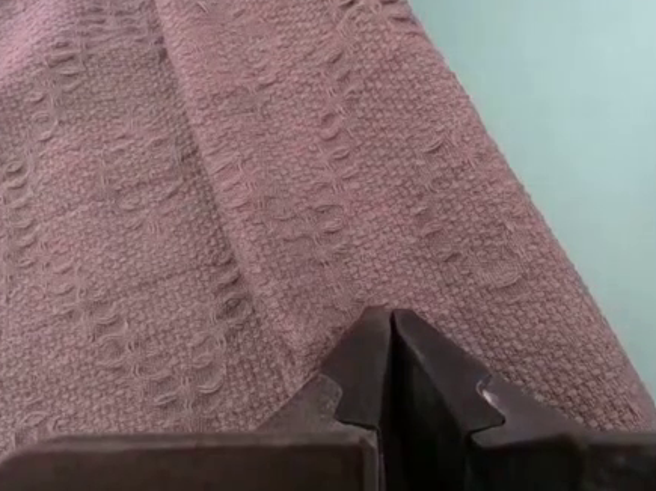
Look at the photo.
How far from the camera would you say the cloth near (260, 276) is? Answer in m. approximately 0.116 meters
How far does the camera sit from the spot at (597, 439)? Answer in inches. approximately 1.4 inches
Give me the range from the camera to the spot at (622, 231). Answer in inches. approximately 4.0 inches
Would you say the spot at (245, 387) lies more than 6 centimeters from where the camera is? yes
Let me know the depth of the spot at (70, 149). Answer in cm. approximately 13.7 centimeters
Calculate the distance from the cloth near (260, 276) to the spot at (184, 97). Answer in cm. approximately 5.6 centimeters
